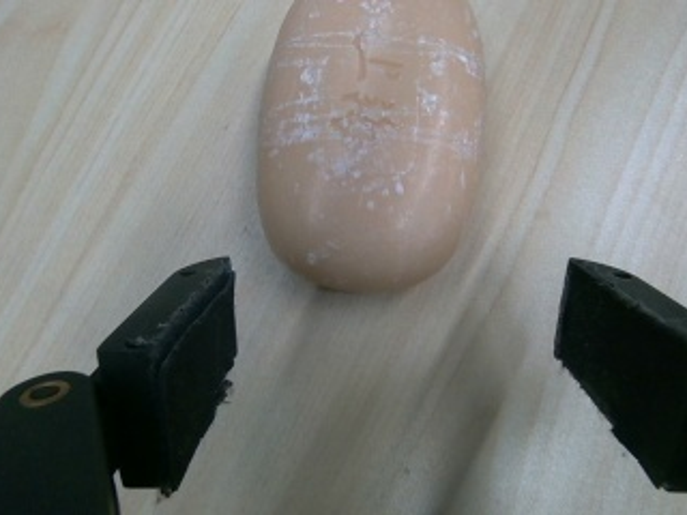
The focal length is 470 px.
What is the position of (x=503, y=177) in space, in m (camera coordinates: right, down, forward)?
(0.046, -0.023, 0.133)

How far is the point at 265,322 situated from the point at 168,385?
0.064 meters

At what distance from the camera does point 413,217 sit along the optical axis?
107 millimetres

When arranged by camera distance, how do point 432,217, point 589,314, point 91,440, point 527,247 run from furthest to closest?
point 527,247
point 432,217
point 589,314
point 91,440

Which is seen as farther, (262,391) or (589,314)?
(262,391)

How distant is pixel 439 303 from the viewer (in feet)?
0.421

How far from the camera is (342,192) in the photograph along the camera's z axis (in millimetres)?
108

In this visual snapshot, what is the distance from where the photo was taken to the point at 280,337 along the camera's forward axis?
0.427 ft

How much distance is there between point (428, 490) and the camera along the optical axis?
120 millimetres

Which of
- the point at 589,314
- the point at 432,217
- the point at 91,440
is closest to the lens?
the point at 91,440

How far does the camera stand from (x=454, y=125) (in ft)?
0.365

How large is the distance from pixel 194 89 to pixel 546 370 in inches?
5.21

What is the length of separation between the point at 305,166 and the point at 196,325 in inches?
1.95

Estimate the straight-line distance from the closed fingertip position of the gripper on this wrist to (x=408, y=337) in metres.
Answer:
0.021

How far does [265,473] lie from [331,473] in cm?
1.8

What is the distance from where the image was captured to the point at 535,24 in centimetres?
14.1

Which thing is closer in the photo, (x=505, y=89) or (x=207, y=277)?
(x=207, y=277)

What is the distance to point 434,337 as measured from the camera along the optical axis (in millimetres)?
127

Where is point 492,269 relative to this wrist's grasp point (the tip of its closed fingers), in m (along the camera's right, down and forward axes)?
(0.029, -0.004, 0.016)

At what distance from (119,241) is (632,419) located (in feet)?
0.440

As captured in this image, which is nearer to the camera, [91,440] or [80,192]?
[91,440]

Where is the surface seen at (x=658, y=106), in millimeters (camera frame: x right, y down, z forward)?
(92, -44, 133)

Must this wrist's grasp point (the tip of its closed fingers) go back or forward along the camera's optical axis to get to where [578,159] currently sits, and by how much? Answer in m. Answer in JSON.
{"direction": "forward", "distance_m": 0.019}

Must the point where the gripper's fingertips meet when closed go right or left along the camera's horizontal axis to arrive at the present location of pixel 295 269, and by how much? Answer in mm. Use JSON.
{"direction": "left", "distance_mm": 25}

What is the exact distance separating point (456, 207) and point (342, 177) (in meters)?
0.028

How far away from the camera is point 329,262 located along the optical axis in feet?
0.363

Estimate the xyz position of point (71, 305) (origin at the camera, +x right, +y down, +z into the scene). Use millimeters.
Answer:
(-79, 14, 137)
